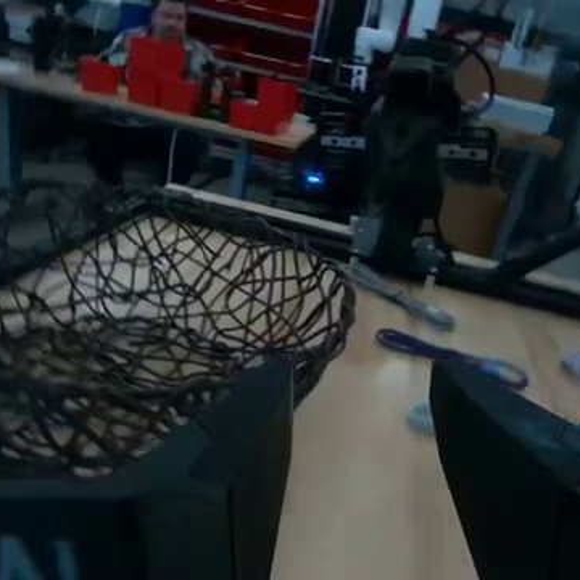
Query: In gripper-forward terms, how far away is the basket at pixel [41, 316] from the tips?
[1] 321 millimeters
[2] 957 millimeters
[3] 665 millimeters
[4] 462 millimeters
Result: 1
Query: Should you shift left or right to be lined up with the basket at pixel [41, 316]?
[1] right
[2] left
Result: 2
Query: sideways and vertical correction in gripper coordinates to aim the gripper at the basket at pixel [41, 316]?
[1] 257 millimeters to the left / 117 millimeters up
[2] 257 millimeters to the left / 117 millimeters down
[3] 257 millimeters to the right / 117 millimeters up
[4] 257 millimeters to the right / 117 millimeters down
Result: 2
